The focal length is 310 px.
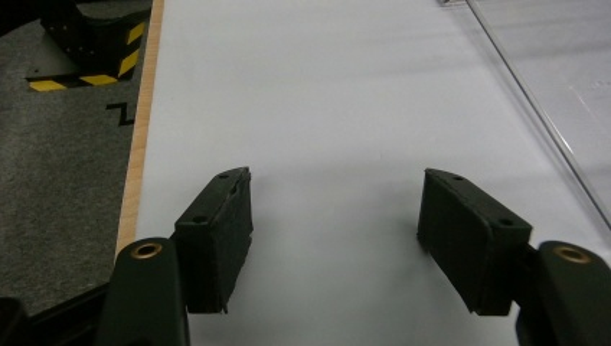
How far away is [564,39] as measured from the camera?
0.176m

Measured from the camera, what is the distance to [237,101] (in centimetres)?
15.9

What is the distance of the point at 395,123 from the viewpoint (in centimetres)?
14.8

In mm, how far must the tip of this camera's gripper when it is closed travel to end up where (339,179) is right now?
23

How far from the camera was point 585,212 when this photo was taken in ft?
0.415

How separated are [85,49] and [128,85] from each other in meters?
0.205

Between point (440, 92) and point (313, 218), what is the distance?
3.59 inches

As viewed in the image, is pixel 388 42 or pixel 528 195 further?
pixel 388 42

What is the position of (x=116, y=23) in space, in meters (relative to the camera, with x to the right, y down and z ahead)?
(-0.663, -0.522, 1.084)

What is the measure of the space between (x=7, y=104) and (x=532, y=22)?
127.8 centimetres

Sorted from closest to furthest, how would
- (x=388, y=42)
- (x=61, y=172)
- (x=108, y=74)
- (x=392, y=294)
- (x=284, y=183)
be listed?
(x=392, y=294), (x=284, y=183), (x=388, y=42), (x=61, y=172), (x=108, y=74)

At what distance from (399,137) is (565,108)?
0.283 ft

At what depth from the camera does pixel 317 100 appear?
157 mm

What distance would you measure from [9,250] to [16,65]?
656 mm

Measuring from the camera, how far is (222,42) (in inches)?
7.12

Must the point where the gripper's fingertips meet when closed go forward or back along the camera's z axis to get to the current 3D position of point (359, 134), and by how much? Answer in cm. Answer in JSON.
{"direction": "forward", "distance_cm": 3.3}

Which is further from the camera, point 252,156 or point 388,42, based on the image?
point 388,42

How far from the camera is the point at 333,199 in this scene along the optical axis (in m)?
0.132

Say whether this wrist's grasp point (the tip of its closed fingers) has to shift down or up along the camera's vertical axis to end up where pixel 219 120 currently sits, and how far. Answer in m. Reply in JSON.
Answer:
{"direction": "up", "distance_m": 0.034}

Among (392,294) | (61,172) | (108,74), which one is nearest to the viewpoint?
(392,294)

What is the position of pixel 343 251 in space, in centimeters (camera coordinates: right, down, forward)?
(1.5, 3.1, 12.2)

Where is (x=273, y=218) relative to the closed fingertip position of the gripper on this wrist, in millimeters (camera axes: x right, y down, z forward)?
(-23, 11, 14)

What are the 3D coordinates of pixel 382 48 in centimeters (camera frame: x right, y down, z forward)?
(4.3, -6.9, 17.3)

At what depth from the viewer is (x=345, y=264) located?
0.120 meters

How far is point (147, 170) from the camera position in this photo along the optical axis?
0.467ft

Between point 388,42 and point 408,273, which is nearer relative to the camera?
point 408,273

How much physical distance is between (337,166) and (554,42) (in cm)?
14.9
